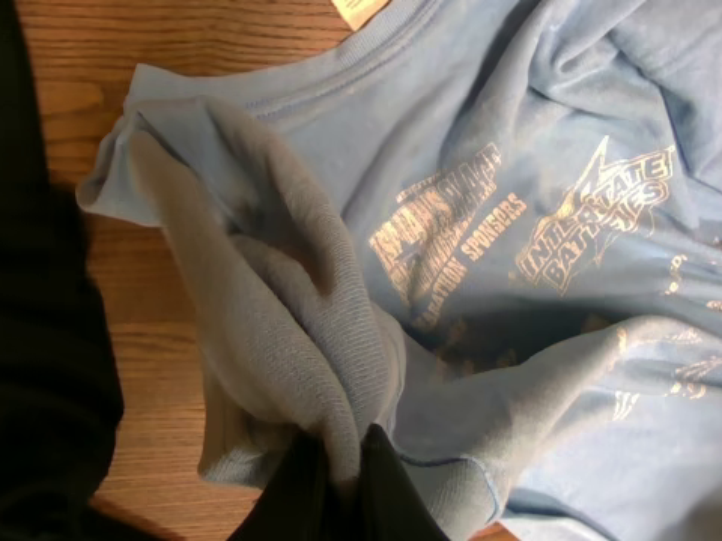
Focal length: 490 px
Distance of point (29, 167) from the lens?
approx. 22.6 centimetres
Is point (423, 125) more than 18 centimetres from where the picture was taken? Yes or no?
yes
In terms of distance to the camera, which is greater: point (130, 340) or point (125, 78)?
point (130, 340)
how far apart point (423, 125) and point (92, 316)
approx. 20.1 centimetres
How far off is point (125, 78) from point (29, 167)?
approx. 6.3 centimetres
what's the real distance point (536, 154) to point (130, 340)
approx. 24.7 centimetres
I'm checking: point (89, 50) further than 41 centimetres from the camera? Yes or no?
no
